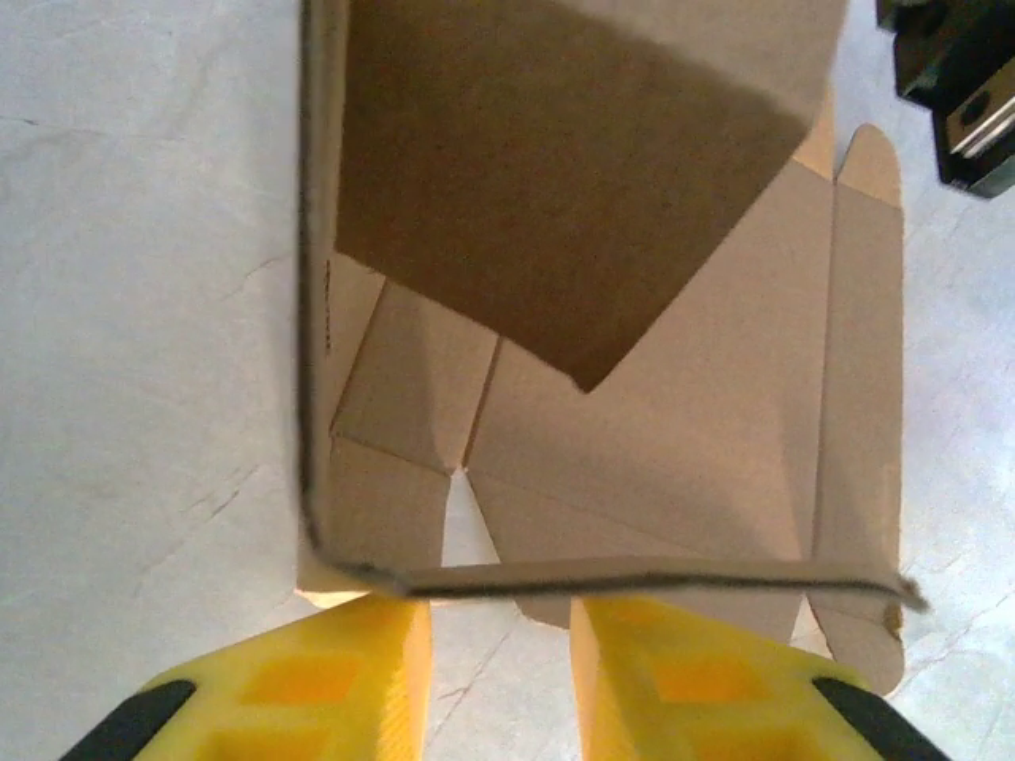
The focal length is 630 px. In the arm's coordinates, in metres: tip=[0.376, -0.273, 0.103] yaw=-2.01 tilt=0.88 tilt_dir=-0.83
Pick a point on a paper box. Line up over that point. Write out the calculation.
Paper box: pixel (738, 436)
Where the gripper would land: (374, 612)
Offset right in the picture ≈ 0.130 m
Offset up in the picture ≈ 0.059 m
Picture right, in the arm's axes = (cos(yaw), sin(yaw)) = (cos(-2.01), sin(-2.01)) = (-0.425, -0.905)
Picture up, in the arm's axes = (-sin(yaw), cos(yaw)) = (0.905, -0.425)
Move = offset right · picture right + offset up · picture up = 0.130 · (-0.425, -0.905) + 0.059 · (0.905, -0.425) = (-0.002, -0.143) m
Target = tip + move = (0.376, -0.273) + (-0.002, -0.143) = (0.374, -0.416) m
Distance to move = √((-0.002)² + (-0.143)²) = 0.143 m
Already lined up (within 0.02 m)? 0.143 ≥ 0.02, so no
